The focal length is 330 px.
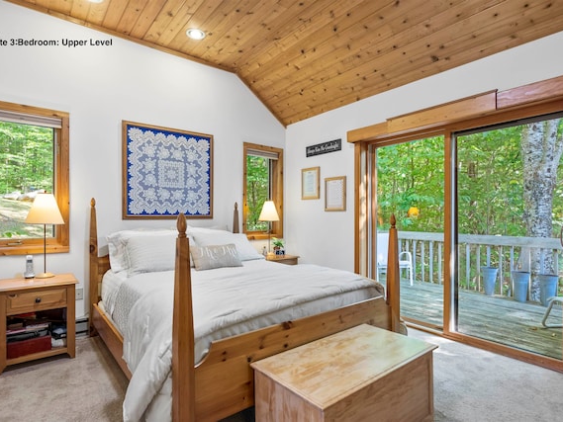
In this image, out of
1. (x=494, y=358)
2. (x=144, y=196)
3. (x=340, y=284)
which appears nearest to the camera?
(x=340, y=284)

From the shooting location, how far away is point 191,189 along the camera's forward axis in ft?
12.4

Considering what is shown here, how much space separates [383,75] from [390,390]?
2.86m

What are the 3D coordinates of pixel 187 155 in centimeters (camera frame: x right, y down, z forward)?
(-107, -63, 374)

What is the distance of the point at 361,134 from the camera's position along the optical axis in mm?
3652

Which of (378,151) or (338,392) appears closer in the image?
(338,392)

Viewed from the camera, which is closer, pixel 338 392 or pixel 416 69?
pixel 338 392

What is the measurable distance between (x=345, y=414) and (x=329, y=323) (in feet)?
2.12

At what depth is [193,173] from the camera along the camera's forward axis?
379 centimetres

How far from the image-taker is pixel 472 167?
303cm

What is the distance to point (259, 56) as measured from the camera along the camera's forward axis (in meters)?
3.73

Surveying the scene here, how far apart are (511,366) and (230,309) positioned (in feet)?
7.51

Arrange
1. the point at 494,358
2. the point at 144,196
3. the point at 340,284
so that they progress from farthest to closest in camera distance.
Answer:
the point at 144,196, the point at 494,358, the point at 340,284

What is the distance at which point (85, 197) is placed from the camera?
315cm

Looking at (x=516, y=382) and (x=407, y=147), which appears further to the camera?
(x=407, y=147)

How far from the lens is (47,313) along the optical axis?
2836 millimetres

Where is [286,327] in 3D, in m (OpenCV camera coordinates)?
(0.03, 0.63, 1.78)

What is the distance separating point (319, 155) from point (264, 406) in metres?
3.17

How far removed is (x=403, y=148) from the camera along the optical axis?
3557 millimetres

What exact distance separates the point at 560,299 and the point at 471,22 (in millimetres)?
2227

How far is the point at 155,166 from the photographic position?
3.53 m

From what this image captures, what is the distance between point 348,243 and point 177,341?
9.07 feet

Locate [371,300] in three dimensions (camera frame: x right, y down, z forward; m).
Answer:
(0.61, 0.62, 2.26)
